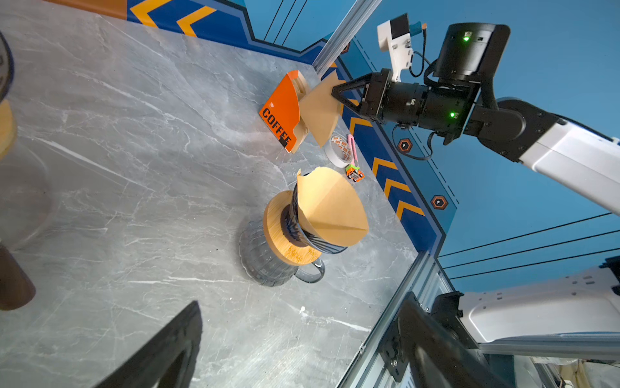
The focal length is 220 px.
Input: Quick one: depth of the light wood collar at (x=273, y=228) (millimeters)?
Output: 277 millimeters
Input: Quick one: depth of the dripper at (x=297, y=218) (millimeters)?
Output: 232 millimeters
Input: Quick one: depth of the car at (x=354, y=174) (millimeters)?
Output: 619 millimeters
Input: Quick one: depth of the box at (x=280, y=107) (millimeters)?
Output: 473 millimeters
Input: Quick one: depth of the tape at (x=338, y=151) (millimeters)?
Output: 646 millimeters
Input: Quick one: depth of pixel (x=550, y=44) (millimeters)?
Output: 476 millimeters
